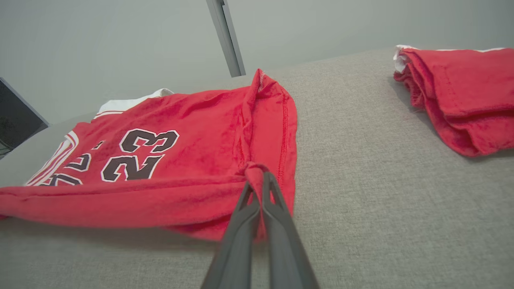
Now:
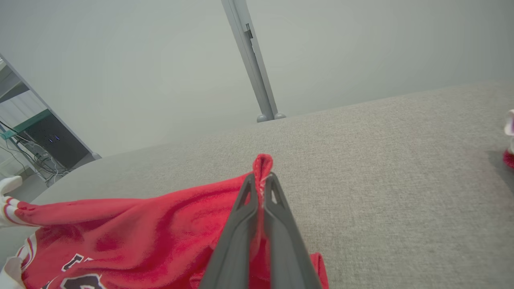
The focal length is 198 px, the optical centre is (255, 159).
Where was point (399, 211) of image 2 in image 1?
[333, 106]
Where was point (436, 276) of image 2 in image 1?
[350, 128]
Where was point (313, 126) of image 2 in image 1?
[280, 73]
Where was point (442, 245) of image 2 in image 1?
[355, 116]
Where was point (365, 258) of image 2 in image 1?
[313, 126]
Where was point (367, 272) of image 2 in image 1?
[314, 131]
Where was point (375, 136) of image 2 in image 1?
[322, 74]
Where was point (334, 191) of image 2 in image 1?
[295, 102]
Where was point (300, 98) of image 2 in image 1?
[267, 66]
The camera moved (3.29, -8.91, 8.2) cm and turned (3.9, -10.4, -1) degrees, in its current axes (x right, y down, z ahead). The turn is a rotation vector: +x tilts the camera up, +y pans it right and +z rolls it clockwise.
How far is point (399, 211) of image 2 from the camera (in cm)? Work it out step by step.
In image 1: (333, 106)
Lens distortion: small
Corrected for the turn = (333, 106) rotated by (-3.9, 10.4, 1) degrees = (377, 118)
Disparity in y = 118 - 211 = -93 px
Pixels from centre = 118 - 159 = -41 px
Depth = (focal length · move down - pixels from centre · move ahead) / disparity = (198 · (-8.91) - (-41) · 8.2) / (-93) = (-1764.18 - (-336.2)) / (-93) = -1427.98 / (-93) = 15.4 cm
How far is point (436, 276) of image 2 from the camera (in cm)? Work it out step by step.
In image 1: (350, 128)
Lens distortion: too large to triangulate
Depth ≈ 11.3 cm
